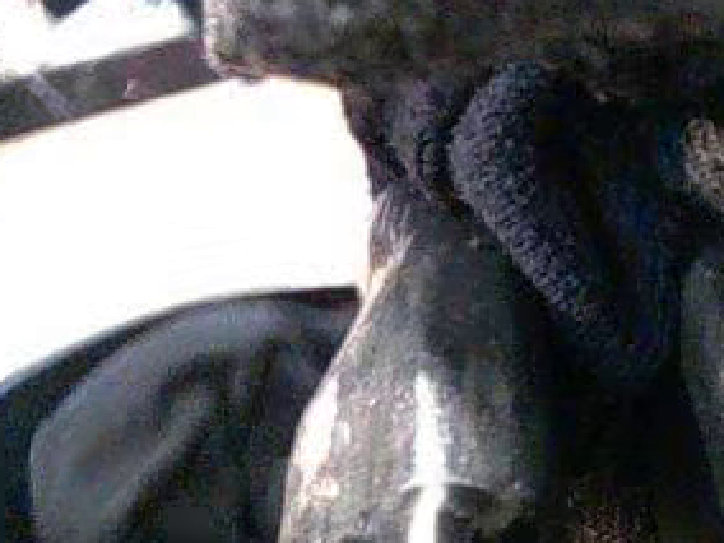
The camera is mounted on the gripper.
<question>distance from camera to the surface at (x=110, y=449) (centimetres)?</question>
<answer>36.7 centimetres</answer>
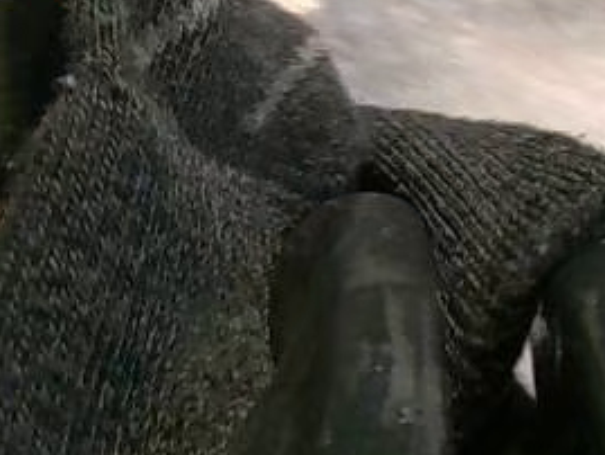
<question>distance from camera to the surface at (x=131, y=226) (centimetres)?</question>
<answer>8.7 centimetres</answer>
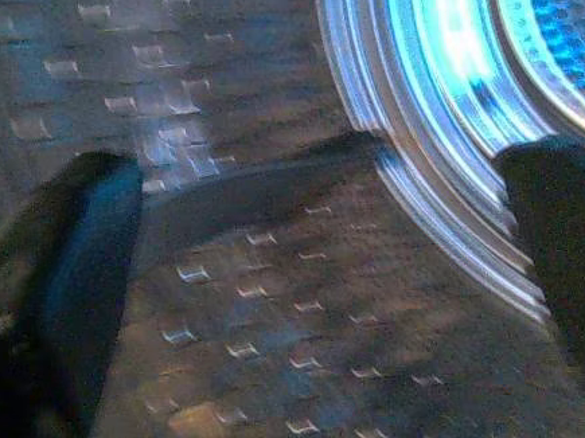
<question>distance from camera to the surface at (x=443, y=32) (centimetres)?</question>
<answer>47.2 centimetres</answer>
